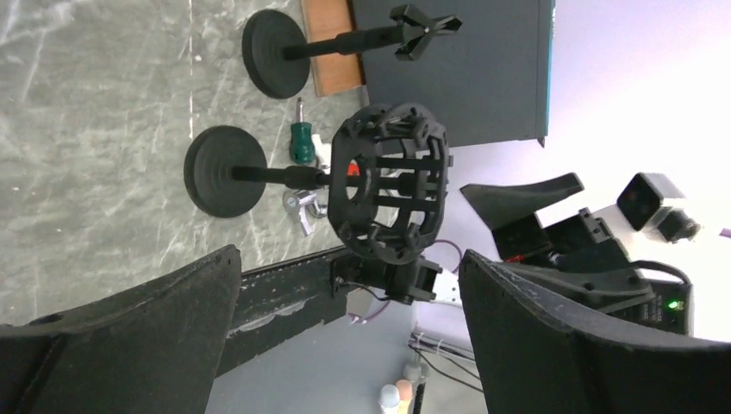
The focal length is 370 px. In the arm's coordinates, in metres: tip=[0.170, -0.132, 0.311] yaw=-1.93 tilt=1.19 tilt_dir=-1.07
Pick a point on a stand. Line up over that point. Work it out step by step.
Stand: at (278, 52)
Where the gripper would land: (49, 206)
Error right in the image ~ 0.237 m
Error up in the image ~ 0.182 m
Image right, in the arm's axes = (cos(yaw), sin(yaw)) = (cos(-1.93), sin(-1.93)) = (-0.352, -0.936)
Image up, in the arm's axes = (-sin(yaw), cos(yaw)) = (0.936, -0.352)
Move = error right * image right + error up * image up = 0.237 * (-0.352, -0.936) + 0.182 * (0.936, -0.352) = (0.087, -0.286) m
New position = tip + move = (0.170, -0.132) + (0.087, -0.286) = (0.257, -0.418) m
Distance to move = sqrt(0.087**2 + (-0.286)**2) = 0.299 m
Lined up already (within 0.02 m)? 0.299 >= 0.02, so no
